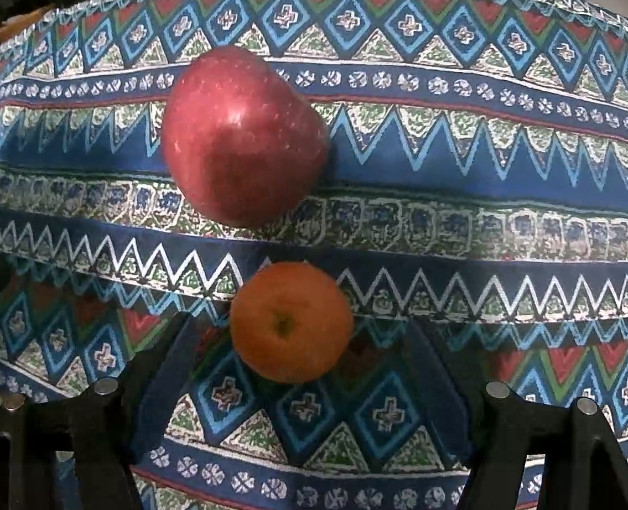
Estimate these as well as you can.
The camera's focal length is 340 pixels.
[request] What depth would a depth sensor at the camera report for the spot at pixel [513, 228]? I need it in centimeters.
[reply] 14.6 cm
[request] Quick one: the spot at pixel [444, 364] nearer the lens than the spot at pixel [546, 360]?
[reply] yes
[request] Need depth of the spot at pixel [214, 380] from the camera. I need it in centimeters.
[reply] 14.5 cm
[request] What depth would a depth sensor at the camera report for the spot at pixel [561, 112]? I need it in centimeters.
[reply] 15.0 cm
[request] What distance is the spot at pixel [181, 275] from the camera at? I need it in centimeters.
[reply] 15.7 cm
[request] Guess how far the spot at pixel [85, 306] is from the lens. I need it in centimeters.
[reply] 15.5 cm
